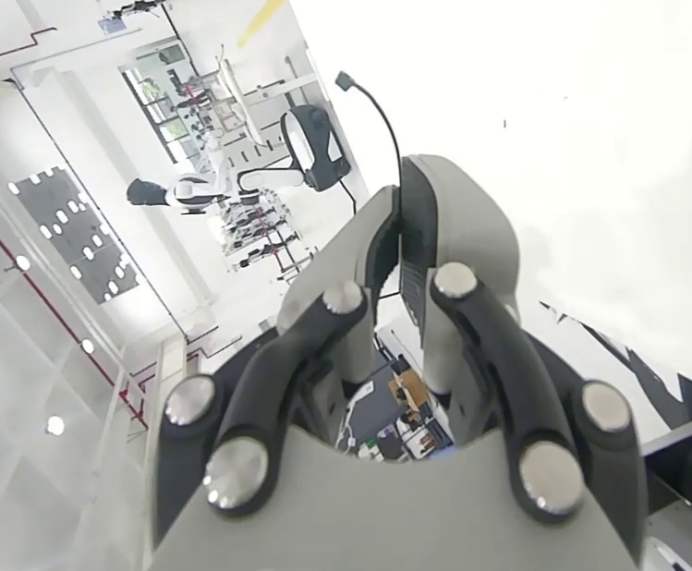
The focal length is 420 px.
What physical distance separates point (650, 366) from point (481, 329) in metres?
0.975

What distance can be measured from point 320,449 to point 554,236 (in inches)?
13.82

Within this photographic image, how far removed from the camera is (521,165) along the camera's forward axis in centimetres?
33.9

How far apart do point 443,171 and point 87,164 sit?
285.67 inches

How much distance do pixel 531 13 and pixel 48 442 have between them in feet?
23.540

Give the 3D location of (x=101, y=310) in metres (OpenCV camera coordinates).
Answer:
(-3.654, 0.238, 7.083)

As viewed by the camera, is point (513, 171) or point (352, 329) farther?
point (513, 171)

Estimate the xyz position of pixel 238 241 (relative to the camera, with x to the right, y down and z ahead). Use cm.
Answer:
(-134.0, -63.1, 551.6)

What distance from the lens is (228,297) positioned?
671.6 cm

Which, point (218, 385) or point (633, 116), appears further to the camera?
point (633, 116)

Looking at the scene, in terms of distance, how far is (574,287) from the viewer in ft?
1.219

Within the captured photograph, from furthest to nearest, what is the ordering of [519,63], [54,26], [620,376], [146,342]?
[146,342], [54,26], [620,376], [519,63]

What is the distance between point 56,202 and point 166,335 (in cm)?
258.2

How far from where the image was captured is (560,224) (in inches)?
13.34

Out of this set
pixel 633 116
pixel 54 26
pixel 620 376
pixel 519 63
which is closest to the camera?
pixel 633 116

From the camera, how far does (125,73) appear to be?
553.9 centimetres

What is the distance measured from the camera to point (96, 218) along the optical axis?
648.9 centimetres

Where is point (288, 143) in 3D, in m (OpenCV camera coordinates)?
(-0.454, -1.160, 3.233)

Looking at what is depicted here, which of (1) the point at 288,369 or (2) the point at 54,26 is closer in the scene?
(1) the point at 288,369

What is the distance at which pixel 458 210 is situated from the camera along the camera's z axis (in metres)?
0.102

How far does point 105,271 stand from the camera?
6863 millimetres

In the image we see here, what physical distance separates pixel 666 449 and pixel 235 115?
2.978 m

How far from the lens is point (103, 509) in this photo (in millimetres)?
6457
